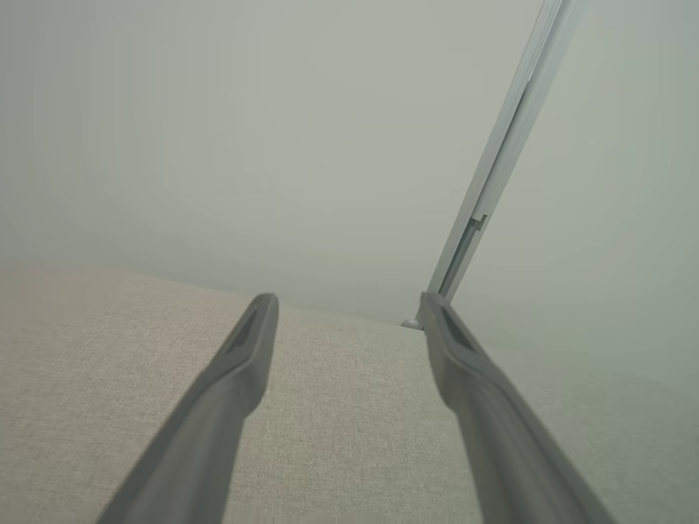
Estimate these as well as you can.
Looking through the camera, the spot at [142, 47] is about 48.9 cm away.
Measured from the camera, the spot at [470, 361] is 7.7 cm away.
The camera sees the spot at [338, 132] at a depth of 59.6 cm.
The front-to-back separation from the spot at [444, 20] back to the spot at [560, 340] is 27.6 cm.
